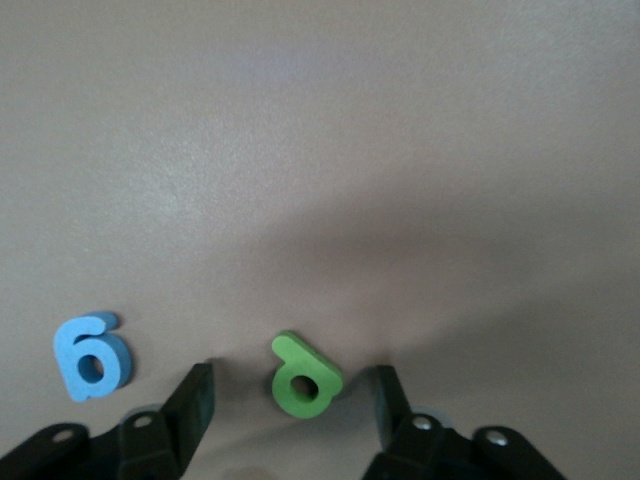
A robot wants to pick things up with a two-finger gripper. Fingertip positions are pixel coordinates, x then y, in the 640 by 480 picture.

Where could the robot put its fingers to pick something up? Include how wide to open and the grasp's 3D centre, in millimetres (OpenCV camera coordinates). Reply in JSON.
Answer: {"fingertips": [[261, 415], [334, 328]], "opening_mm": 47, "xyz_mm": [-10, 52, 154]}

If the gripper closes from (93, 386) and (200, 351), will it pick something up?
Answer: No

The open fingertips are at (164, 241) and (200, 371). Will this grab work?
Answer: No

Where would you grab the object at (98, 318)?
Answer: [[41, 369], [148, 336]]

